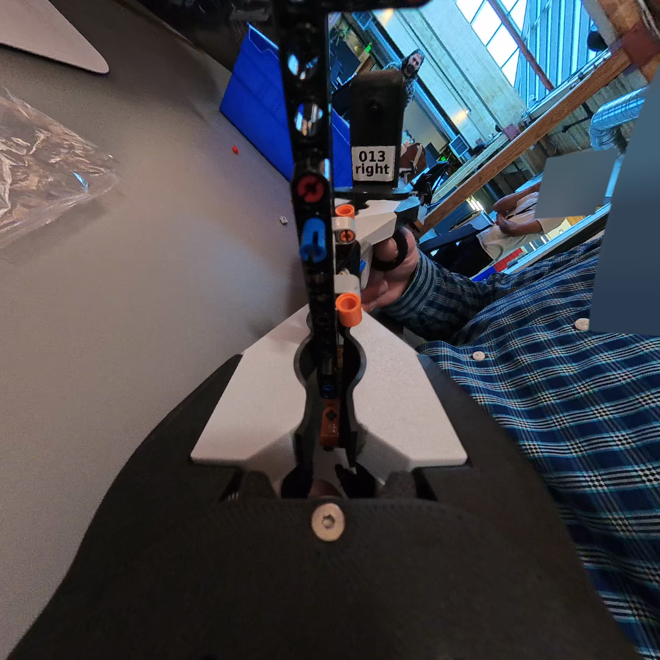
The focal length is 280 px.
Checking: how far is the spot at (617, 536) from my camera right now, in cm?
Close to 14.4 centimeters.
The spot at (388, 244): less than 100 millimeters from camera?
no
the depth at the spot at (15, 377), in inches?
4.1 inches from the camera.
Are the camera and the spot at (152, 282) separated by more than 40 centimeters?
no
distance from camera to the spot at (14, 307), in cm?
11.6 centimeters.
